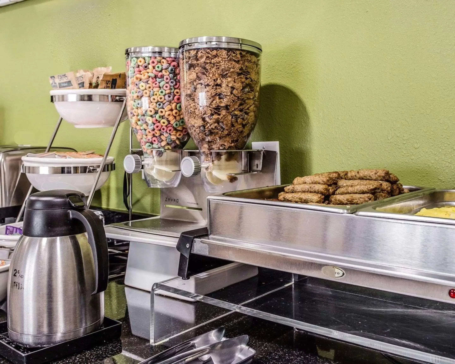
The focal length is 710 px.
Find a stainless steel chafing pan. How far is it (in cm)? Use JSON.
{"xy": [274, 190], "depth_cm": 109.0}
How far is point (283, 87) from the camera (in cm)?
124.7
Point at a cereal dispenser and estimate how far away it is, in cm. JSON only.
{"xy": [211, 131], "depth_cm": 113.0}
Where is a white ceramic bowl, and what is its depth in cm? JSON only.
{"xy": [65, 178], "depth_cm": 134.3}
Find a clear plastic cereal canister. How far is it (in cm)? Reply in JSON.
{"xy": [219, 91], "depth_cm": 110.9}
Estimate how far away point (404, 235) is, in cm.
85.3
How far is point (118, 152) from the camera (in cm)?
157.5
